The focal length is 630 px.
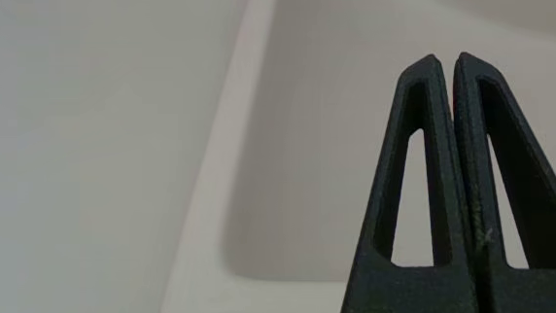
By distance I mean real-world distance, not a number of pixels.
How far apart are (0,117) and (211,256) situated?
0.210 m

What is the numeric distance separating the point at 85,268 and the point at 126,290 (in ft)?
0.078

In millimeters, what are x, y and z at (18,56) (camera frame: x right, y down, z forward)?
(-154, -61, 406)

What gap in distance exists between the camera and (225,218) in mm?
223

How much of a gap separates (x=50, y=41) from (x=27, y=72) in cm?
2.9

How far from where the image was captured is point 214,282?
208mm

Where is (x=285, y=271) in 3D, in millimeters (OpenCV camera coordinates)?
(4, 48, 272)

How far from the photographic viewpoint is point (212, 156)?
9.47 inches

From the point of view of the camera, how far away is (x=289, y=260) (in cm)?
27.6

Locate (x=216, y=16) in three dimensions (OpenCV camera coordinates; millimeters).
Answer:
(-38, -92, 413)

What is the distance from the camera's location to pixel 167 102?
361mm

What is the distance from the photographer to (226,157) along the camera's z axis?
0.239 metres

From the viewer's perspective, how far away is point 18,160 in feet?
1.136

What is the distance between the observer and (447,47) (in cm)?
44.6

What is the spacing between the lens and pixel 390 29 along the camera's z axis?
1.437 feet
